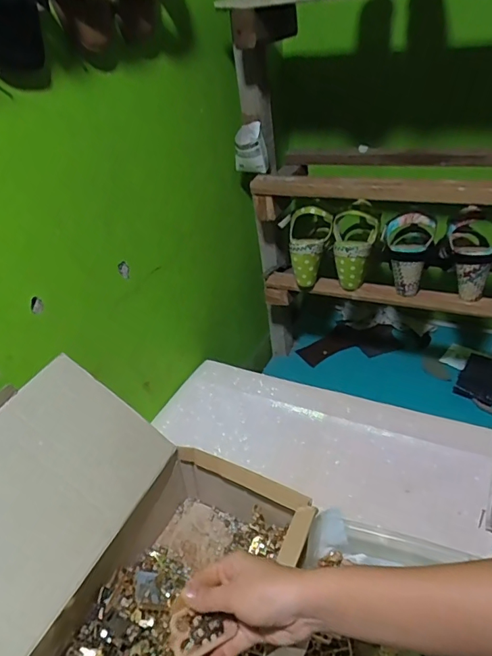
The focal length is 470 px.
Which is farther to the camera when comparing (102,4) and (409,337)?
(409,337)

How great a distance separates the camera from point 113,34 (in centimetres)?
58.3

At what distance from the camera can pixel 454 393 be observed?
964 mm

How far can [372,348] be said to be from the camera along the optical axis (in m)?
1.107

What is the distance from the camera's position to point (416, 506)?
24.91 inches

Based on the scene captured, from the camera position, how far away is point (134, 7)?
0.583 meters

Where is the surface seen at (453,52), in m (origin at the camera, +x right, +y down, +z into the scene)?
(0.437, -0.581, 0.993)

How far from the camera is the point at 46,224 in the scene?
56.0 cm

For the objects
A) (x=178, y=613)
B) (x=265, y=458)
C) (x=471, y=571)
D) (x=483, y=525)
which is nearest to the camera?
(x=471, y=571)

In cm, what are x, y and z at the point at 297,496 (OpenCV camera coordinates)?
(5.8, 19.2, 53.5)

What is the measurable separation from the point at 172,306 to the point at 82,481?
36.8cm

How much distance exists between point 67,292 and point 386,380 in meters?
0.708

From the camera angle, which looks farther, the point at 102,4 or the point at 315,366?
the point at 315,366

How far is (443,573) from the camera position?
356mm

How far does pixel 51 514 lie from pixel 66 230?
1.093 feet

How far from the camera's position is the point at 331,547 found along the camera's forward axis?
1.835 feet

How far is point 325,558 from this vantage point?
0.552 meters

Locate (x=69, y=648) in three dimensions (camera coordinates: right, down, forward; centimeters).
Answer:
(-18.6, 33.8, 49.7)

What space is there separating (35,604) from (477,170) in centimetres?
89.0

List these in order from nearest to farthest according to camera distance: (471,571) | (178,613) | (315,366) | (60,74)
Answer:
(471,571) → (178,613) → (60,74) → (315,366)

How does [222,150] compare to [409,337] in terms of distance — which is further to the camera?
[409,337]

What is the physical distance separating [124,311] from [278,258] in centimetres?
40.5

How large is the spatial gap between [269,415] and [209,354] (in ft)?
0.767
